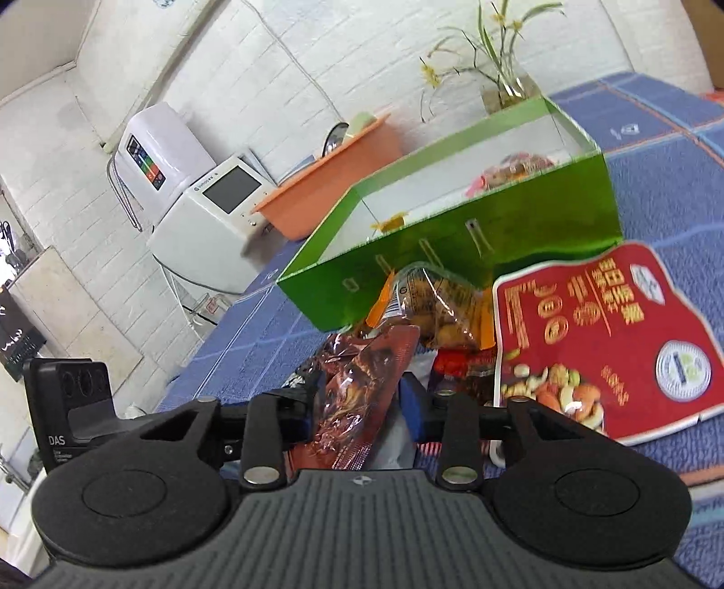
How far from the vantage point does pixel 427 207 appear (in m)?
0.419

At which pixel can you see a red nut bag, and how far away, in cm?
(611,335), 12.5 cm

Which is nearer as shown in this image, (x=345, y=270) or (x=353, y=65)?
(x=345, y=270)

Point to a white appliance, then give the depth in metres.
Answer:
(213, 213), 0.774 metres

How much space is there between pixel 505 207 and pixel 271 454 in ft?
0.600

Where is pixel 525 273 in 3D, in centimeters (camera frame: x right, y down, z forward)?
(10.3, -1.4, 19.8)

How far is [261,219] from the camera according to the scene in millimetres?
847

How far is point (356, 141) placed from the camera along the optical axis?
537mm

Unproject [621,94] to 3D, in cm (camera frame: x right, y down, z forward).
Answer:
(40.2, -31.2, 33.8)

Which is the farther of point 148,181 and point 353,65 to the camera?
point 148,181

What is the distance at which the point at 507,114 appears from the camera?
1.035 feet

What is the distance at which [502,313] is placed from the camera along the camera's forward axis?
184 mm

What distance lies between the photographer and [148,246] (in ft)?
3.238

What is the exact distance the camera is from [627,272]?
145 millimetres

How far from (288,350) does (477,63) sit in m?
0.562

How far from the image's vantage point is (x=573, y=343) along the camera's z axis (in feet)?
0.449

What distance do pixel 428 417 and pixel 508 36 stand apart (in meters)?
0.613

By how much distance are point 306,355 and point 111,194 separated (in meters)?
1.190

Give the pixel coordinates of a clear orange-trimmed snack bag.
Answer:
(435, 313)
